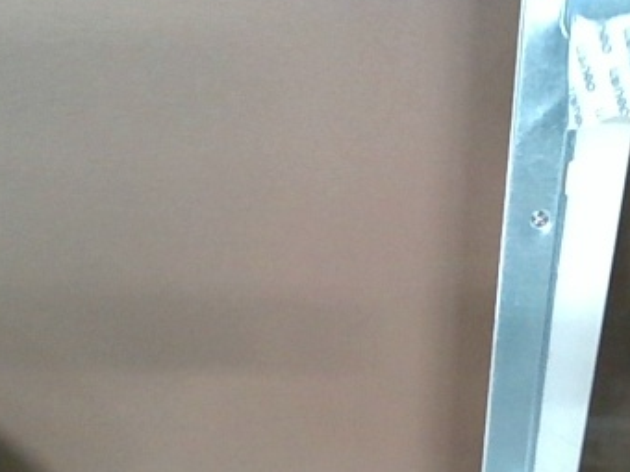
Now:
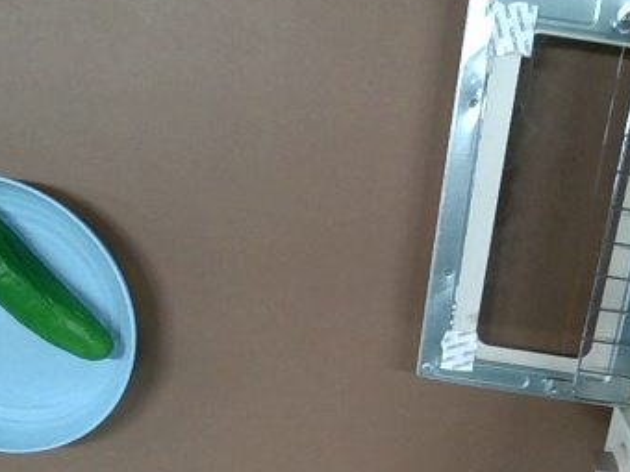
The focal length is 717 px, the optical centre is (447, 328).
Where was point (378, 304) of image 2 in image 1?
out of view
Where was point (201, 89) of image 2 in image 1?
[54, 205]
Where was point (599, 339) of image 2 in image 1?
out of view
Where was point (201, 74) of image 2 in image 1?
[48, 181]
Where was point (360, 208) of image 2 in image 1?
[354, 369]
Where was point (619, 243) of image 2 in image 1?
out of view
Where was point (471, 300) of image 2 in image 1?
out of view
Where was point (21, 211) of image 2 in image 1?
out of view
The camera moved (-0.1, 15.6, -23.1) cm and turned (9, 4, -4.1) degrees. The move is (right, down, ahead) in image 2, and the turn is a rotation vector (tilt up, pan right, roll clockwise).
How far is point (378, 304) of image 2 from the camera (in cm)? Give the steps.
Match in image 1: out of view, so can't triangulate
Depth ≈ 56.7 cm
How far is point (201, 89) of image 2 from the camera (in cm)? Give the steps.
Match in image 1: (54, 205)
Lens distortion: small
With the camera's turn undone = (54, 205) rotated by (-9, -4, 4.1) degrees = (0, 286)
Shift in x = 0 − 201 = -201 px
Pixels from centre = 0 − 447 = -447 px
Depth = (focal length × move right − pixels from centre × move ahead) ÷ shift = (717 × (-0.1) − (-447) × (-23.1)) ÷ (-201) = (-71.7 − 10325.7) ÷ (-201) = -10397.4 ÷ (-201) = 51.7 cm
